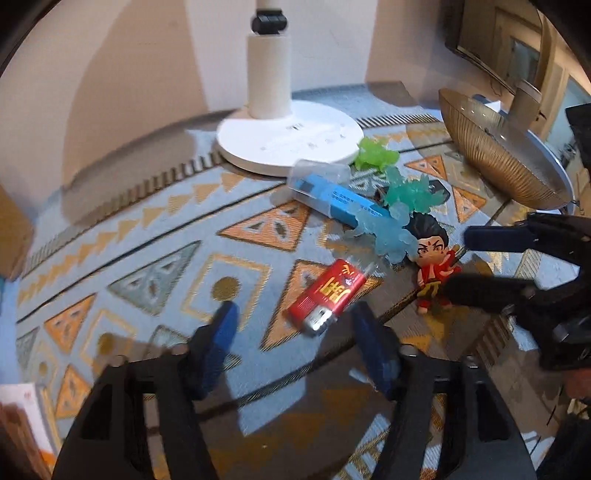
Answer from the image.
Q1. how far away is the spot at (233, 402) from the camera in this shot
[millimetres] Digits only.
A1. 97

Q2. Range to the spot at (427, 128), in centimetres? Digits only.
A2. 28.4

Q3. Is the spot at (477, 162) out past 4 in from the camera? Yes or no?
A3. yes

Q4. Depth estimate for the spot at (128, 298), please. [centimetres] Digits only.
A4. 12.5

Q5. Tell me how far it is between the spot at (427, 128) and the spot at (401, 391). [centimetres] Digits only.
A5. 37.6

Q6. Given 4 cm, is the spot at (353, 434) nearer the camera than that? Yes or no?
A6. no

